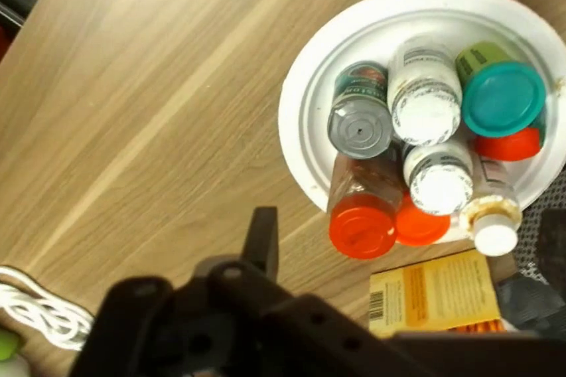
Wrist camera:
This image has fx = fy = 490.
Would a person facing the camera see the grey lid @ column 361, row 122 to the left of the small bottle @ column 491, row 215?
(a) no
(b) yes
a
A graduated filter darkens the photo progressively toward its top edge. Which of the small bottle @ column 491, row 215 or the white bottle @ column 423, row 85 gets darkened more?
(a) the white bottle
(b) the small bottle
a
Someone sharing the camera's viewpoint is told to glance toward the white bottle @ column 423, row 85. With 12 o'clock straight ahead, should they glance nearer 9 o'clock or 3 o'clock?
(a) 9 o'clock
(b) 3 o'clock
b
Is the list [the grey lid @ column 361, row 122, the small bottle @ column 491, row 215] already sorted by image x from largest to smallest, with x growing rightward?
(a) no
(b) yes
a
